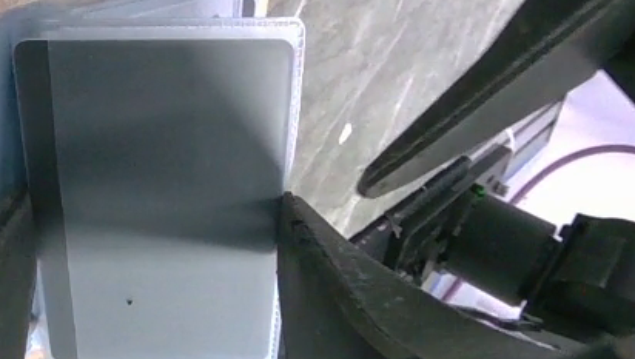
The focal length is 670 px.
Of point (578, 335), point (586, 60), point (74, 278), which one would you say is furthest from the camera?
point (578, 335)

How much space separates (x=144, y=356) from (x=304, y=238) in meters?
0.07

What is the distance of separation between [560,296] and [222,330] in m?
0.32

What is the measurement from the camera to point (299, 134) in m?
0.26

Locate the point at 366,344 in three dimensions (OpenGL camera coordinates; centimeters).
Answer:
(0.5, -1.9, -8.0)

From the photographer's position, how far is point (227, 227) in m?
0.15

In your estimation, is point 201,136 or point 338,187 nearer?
point 201,136

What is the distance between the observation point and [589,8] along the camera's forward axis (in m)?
0.14

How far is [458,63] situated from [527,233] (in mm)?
138

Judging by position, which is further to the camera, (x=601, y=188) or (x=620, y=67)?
(x=601, y=188)

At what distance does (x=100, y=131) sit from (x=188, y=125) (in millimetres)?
18

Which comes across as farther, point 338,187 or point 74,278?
point 338,187

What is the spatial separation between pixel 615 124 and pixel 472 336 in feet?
2.30

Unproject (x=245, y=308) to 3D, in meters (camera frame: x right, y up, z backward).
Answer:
(-0.017, -0.030, -0.158)

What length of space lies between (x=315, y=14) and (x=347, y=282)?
0.486ft

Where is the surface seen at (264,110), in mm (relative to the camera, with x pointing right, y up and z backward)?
(-11, 14, -133)

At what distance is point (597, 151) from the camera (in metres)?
0.73

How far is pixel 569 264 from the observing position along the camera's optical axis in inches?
17.54

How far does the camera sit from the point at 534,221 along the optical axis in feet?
1.57

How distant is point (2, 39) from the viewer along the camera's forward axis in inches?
4.79

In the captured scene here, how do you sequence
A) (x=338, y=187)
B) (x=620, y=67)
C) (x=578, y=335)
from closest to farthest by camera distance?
(x=620, y=67) < (x=338, y=187) < (x=578, y=335)

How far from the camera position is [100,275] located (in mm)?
146

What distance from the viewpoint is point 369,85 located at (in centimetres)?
29.3
